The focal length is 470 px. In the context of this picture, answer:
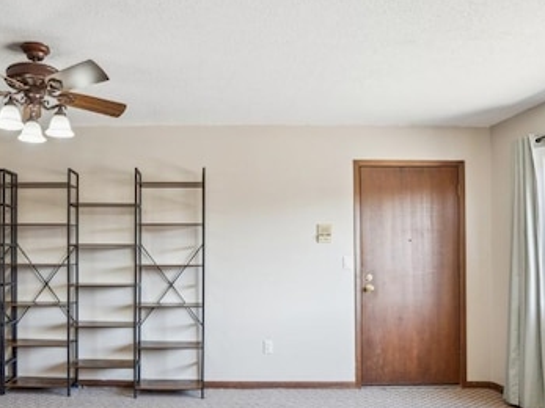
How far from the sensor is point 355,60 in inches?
125

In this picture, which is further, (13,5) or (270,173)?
(270,173)

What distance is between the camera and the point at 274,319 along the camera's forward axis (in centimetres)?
438

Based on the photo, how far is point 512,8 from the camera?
2658 mm

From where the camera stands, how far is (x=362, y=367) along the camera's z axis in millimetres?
4468

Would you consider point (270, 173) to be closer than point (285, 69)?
No

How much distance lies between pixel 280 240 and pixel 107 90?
2.06 m

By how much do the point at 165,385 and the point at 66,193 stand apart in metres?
2.01

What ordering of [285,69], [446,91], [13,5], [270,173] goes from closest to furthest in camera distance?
[13,5] < [285,69] < [446,91] < [270,173]

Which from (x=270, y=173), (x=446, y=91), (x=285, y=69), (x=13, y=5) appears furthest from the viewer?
(x=270, y=173)

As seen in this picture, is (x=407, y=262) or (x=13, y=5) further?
(x=407, y=262)

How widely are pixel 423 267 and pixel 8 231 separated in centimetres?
394

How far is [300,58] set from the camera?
307 centimetres

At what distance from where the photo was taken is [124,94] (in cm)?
350

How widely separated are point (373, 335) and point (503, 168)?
73.9 inches

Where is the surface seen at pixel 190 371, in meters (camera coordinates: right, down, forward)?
(-0.76, 1.57, 4.20)

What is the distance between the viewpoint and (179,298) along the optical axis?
4262mm

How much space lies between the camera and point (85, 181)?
168 inches

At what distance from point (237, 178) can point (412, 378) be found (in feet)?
8.15

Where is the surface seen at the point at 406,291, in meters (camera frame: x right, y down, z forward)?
(1.21, 0.83, 4.65)

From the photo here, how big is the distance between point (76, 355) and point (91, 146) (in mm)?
1988

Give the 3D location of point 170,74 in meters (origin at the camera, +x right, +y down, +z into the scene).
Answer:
(-0.70, -0.86, 3.18)

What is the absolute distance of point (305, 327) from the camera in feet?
14.5
